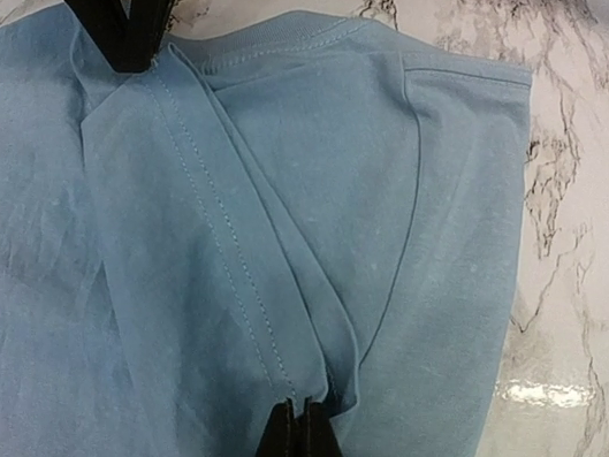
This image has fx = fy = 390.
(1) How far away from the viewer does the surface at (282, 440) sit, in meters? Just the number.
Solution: 0.074
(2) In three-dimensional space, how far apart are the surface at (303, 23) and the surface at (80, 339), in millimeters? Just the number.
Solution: 160
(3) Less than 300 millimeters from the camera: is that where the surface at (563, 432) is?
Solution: yes
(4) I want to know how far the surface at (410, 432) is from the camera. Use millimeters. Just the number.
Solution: 117
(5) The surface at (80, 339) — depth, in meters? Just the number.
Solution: 0.124
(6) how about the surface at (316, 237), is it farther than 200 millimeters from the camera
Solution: no
